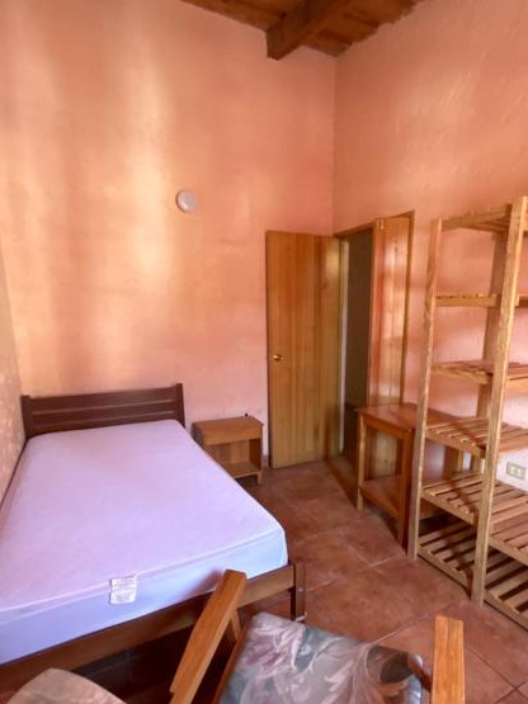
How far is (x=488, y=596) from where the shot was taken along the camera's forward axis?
1830 mm

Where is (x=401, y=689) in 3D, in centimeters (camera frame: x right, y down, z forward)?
(34, 84, 96)

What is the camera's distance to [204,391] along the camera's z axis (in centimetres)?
343

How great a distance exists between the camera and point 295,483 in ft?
10.7

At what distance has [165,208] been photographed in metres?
3.22

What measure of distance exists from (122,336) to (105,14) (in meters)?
1.98

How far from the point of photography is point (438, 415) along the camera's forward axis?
2.61m

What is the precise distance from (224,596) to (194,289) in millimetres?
2513

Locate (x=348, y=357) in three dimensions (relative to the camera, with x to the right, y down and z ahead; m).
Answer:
(0.79, 0.06, 3.92)

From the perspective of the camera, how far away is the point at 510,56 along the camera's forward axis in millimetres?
2302

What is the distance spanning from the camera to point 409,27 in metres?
2.98

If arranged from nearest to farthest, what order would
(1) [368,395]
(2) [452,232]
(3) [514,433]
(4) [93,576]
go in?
(4) [93,576]
(3) [514,433]
(2) [452,232]
(1) [368,395]

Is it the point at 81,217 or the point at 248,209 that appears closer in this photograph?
the point at 81,217

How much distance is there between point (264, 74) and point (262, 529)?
337cm

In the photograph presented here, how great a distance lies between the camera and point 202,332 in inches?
134

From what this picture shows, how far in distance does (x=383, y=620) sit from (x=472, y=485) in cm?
95

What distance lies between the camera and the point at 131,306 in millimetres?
3144

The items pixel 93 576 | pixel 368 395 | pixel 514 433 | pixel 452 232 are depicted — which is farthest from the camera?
pixel 368 395

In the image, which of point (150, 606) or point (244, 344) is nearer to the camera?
point (150, 606)

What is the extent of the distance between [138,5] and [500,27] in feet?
7.25

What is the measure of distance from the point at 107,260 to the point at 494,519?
282 centimetres

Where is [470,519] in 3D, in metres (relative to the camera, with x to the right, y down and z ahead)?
(1.02, 0.83, 1.96)

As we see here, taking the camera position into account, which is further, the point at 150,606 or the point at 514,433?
the point at 514,433
